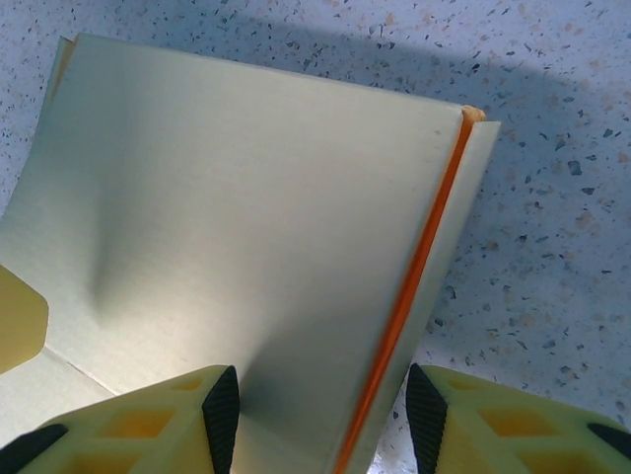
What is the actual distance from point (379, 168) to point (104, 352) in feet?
0.318

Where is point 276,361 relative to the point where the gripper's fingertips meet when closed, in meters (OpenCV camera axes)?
(-0.011, -0.005, 0.003)

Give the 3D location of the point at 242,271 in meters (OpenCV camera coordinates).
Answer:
(-0.020, 0.008, 0.103)

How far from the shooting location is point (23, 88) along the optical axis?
222 mm

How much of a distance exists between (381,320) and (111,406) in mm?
56

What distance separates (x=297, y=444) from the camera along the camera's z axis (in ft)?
0.301

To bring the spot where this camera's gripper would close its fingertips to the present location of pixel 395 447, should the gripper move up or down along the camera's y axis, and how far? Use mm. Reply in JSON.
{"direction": "down", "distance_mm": 35}

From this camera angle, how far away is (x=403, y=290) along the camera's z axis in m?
0.088

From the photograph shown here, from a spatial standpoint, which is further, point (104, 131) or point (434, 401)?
point (104, 131)

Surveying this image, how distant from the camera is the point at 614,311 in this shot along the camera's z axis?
108 millimetres

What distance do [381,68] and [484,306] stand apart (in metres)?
0.090

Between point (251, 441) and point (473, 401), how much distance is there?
5.6 centimetres

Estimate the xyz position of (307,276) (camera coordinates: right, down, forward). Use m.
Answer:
(-0.002, 0.009, 0.096)

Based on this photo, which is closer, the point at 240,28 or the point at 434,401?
the point at 434,401

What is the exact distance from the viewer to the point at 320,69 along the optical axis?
0.486 feet

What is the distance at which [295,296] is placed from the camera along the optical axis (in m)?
0.096

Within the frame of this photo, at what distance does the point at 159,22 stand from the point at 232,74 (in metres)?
0.103

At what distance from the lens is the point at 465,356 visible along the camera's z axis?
0.404ft

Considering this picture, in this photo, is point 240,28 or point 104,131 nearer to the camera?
point 104,131

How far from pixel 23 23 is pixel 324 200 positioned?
246mm

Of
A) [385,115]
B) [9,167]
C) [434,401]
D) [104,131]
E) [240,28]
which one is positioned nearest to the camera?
[434,401]

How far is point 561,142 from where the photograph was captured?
116mm

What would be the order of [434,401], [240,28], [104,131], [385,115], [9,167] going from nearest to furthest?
[434,401]
[385,115]
[104,131]
[240,28]
[9,167]

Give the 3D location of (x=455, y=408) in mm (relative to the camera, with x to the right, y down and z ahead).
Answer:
(24, 29, 67)

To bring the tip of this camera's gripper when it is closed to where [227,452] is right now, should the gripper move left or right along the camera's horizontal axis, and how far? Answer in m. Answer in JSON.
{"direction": "left", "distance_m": 0.021}

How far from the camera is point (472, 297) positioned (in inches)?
4.85

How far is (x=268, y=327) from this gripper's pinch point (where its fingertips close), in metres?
0.019
